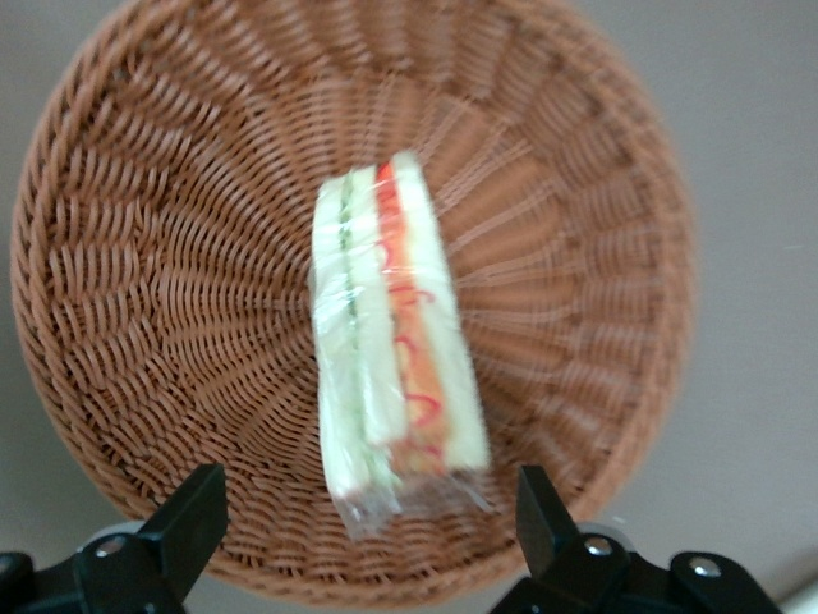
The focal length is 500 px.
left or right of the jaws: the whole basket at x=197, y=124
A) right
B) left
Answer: B
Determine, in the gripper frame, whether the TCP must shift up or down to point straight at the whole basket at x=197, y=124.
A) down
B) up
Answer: B
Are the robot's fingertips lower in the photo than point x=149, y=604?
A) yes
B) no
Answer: B
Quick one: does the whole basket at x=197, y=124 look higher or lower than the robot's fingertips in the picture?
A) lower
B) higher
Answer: B
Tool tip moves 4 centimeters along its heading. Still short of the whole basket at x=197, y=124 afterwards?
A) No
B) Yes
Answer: B
